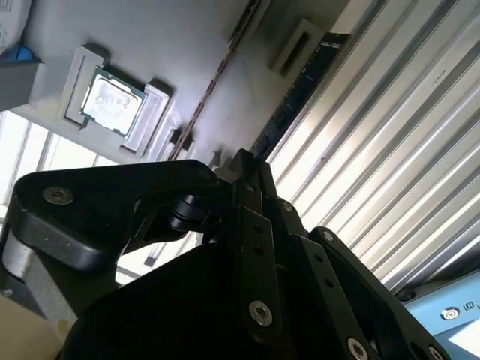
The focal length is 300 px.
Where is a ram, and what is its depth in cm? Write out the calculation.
Pixel: (300, 90)
Edges: (257, 156), (339, 33)
Size in pixels = √((339 - 257)² + (156 - 33)²) = 148 px
Real size ≈ 7.1 cm
Depth = focal length · real size / size in pixels = 300 · 7.1 / 148 = 14.4 cm
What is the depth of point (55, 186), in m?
0.074
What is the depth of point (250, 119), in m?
0.218
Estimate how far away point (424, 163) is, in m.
0.247
